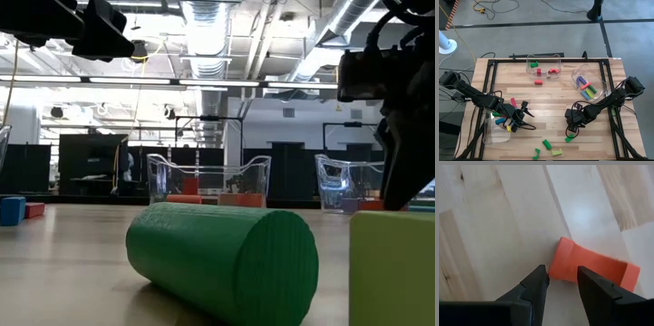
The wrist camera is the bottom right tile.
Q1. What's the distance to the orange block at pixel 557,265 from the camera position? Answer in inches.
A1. That's 4.4 in.

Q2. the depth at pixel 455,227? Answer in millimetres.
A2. Its depth is about 134 mm.

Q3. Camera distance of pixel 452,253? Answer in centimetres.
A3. 13.3 cm or so.

